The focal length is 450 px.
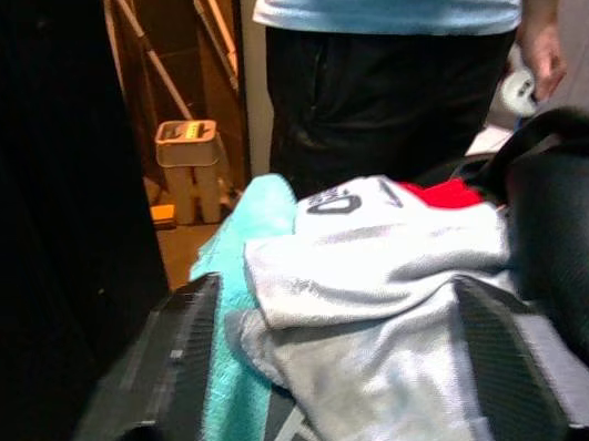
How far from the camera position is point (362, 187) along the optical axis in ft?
0.623

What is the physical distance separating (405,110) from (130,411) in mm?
555

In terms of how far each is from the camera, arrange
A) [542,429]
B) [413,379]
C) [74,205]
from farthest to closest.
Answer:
[74,205], [413,379], [542,429]

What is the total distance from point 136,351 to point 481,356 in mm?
70

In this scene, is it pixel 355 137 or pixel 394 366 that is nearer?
pixel 394 366

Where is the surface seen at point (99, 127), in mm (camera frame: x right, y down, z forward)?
(-213, -101, 490)

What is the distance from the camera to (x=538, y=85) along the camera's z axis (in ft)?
2.047

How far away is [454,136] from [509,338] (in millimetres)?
587

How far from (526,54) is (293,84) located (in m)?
0.338

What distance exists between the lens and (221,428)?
13.8cm

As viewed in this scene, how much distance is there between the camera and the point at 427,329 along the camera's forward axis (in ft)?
0.402

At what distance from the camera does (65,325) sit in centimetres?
55.0

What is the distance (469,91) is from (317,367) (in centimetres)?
55.0

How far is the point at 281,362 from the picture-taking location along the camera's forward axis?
132 mm

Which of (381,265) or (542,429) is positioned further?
(381,265)

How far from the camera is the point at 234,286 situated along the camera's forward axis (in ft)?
0.541

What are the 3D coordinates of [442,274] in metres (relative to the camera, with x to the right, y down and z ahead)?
(0.044, 0.016, 0.132)

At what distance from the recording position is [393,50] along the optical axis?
0.533 meters

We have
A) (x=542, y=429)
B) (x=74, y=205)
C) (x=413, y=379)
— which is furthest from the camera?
(x=74, y=205)

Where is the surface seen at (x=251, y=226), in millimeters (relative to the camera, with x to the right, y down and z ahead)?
(-18, 3, 189)

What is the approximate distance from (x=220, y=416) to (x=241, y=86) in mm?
927

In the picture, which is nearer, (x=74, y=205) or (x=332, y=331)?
(x=332, y=331)

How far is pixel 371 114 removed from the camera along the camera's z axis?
1.844ft
